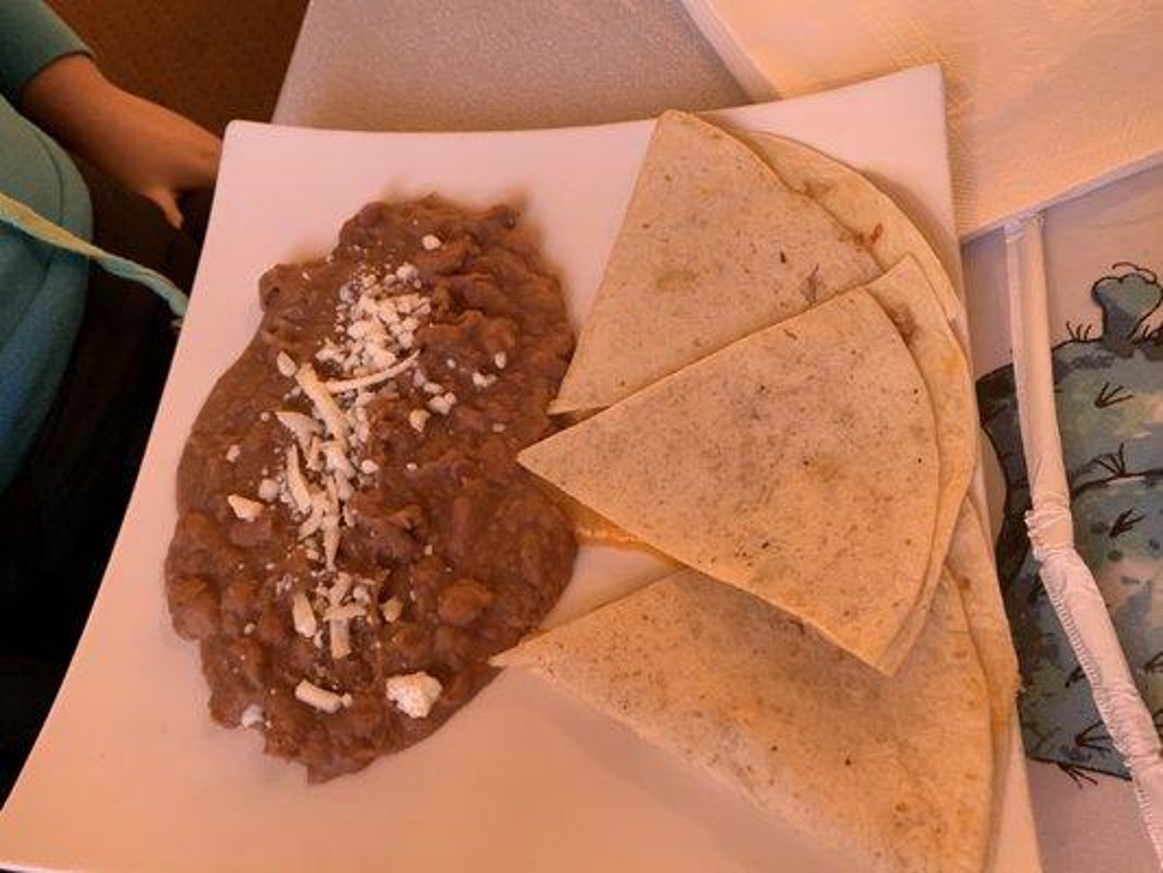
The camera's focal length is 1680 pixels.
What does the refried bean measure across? 11.5 centimetres
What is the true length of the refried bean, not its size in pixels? 16.5 centimetres
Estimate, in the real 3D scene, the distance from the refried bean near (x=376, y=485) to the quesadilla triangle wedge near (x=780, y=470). 11.7 centimetres
